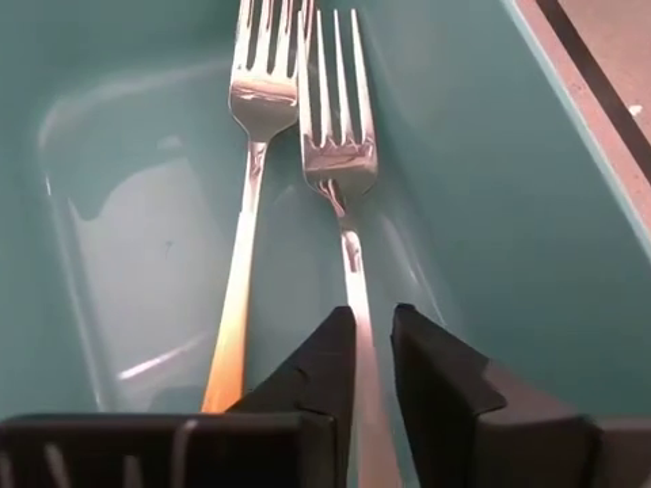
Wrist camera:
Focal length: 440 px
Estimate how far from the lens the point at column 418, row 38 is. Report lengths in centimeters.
12.5
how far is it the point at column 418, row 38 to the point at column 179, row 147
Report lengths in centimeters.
9.3
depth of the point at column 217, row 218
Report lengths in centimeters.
15.8
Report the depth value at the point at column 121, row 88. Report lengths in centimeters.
17.0
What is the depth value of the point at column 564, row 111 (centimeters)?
9.1
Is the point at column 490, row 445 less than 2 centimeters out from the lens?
No.
